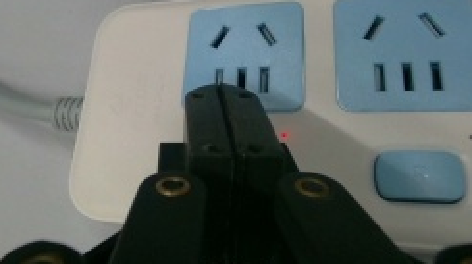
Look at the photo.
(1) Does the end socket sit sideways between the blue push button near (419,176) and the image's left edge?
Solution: yes
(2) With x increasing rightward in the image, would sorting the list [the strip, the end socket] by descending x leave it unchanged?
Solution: no
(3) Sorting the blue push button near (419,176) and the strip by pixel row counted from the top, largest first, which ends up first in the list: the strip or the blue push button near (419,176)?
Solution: the blue push button
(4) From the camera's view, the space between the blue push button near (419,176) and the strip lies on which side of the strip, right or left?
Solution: right
